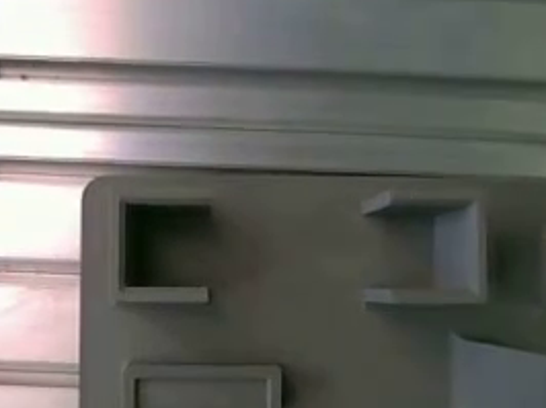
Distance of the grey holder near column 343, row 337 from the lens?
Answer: 31.3 cm
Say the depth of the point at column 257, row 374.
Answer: 29.6 cm
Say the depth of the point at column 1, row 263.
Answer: 31.0 cm
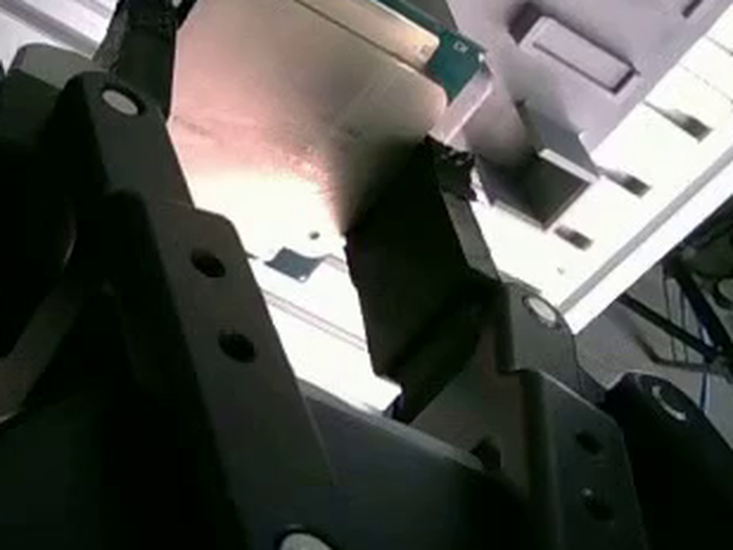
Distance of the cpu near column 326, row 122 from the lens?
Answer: 14.4 cm
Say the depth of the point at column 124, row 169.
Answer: 9.3 cm
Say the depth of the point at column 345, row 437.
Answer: 8.7 cm
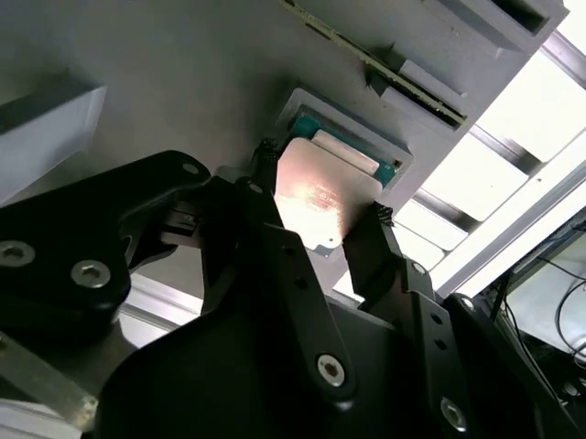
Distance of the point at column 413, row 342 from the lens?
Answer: 8.3 cm
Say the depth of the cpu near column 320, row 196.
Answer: 14.5 cm
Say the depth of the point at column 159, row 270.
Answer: 20.2 cm
